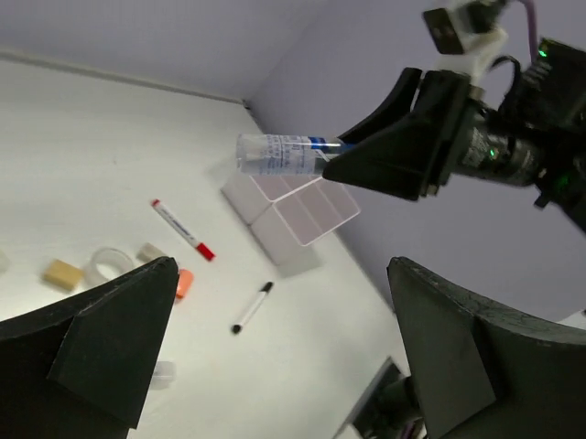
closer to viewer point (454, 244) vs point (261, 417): point (261, 417)
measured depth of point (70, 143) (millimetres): 499
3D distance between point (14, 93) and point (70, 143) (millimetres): 96
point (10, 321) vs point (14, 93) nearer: point (10, 321)
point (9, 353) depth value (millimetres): 65
